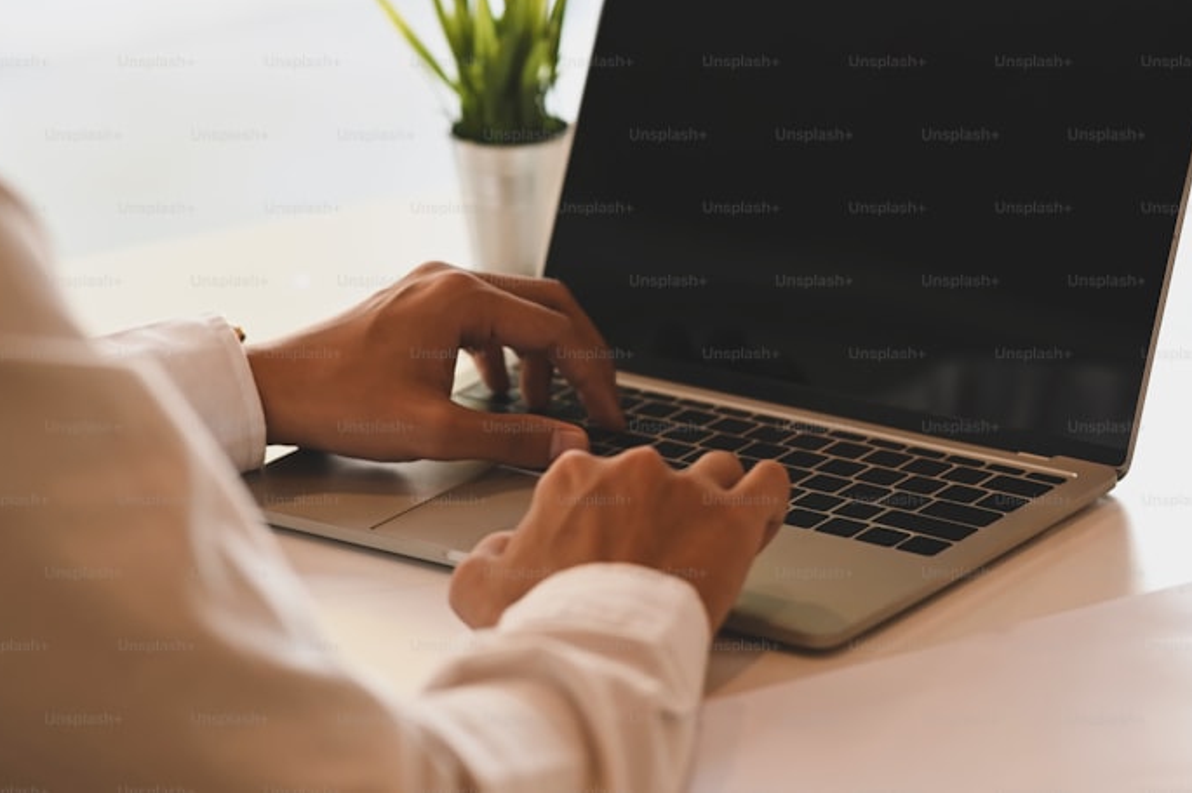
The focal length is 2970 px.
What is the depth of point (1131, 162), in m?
1.191
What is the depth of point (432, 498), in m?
1.174
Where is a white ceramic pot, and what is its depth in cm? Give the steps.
Location: (512, 199)
Edge pixels: (503, 272), (517, 145)
Size in pixels = √((517 - 503)² + (272 - 145)²) = 128 px
True size ≈ 6.1 cm
Distance from the camera = focal length × true size / size in pixels = 2970 × 6.1 / 128 = 141.5 cm
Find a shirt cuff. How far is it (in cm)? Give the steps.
Location: (625, 614)
Edge pixels: (529, 590), (709, 639)
Size in pixels = √((709 - 529)² + (639 - 590)²) = 187 px
True size ≈ 6.2 cm
Distance from the camera = focal length × true size / size in pixels = 2970 × 6.2 / 187 = 98.5 cm
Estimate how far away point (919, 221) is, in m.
1.254
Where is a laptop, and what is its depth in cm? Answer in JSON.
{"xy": [853, 247], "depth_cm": 127.4}
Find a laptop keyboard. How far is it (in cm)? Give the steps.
Location: (827, 470)
Edge pixels: (552, 404), (1050, 491)
Size in pixels = √((1050 - 552)² + (491 - 404)²) = 506 px
True size ≈ 20.2 cm
Distance from the camera = focal length × true size / size in pixels = 2970 × 20.2 / 506 = 118.6 cm
